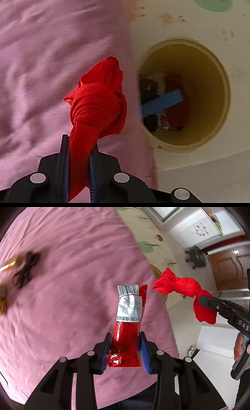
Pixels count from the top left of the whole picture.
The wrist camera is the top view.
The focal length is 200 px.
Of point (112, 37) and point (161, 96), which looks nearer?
point (112, 37)

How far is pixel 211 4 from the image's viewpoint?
774mm

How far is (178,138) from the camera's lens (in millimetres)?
604

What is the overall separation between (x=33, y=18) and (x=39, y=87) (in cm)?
11.7

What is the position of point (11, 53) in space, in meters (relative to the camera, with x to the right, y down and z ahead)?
(-0.174, -0.076, 0.263)

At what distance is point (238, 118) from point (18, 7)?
843 mm

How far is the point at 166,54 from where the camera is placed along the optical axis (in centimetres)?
57.2

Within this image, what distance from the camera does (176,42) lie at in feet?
1.66

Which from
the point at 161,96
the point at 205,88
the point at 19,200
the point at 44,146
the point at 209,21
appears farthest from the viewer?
the point at 209,21

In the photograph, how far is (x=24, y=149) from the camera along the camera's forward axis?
0.811ft

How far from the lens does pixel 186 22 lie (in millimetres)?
778

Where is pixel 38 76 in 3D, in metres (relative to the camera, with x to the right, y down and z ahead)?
(-0.121, -0.036, 0.258)

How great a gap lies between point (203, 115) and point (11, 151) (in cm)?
55.9

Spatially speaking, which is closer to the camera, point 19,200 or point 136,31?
point 19,200

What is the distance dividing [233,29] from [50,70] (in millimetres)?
837

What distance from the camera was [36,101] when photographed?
25.4 cm

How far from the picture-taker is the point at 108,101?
0.398ft
